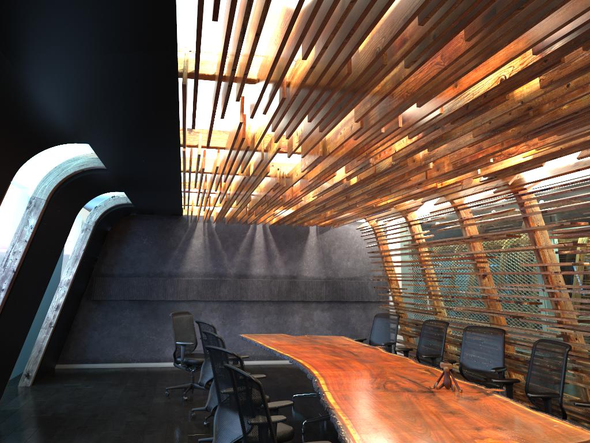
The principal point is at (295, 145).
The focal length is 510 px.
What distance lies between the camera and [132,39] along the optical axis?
9.02 feet

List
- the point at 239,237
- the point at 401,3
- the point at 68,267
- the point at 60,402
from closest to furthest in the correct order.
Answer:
1. the point at 401,3
2. the point at 60,402
3. the point at 68,267
4. the point at 239,237

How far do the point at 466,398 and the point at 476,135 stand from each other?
7.50 feet

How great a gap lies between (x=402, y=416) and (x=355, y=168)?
7.97 feet

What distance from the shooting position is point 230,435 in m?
4.09

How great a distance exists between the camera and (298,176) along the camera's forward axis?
589 centimetres

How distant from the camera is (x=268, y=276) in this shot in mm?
11175

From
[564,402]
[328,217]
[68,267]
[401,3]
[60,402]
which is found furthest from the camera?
[328,217]

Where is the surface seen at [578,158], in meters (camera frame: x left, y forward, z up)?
(-2.53, 4.51, -0.12)

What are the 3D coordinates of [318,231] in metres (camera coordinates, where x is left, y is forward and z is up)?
(-0.54, 11.65, -1.97)

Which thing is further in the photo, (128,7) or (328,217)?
(328,217)

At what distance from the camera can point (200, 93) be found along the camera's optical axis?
502 centimetres

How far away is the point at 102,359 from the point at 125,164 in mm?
6190

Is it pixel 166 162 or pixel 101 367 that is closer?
pixel 166 162

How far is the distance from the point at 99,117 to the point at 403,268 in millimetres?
9082

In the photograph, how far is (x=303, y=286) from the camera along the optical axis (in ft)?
36.9

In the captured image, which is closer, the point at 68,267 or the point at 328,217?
the point at 68,267

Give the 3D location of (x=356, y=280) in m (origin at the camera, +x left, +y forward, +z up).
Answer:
(-1.42, 11.56, -3.07)

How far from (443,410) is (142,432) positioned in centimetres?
381

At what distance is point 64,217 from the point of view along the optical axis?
272 inches

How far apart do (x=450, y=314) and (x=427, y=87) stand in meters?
7.57

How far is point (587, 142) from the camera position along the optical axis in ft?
13.8

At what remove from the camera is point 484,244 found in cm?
852
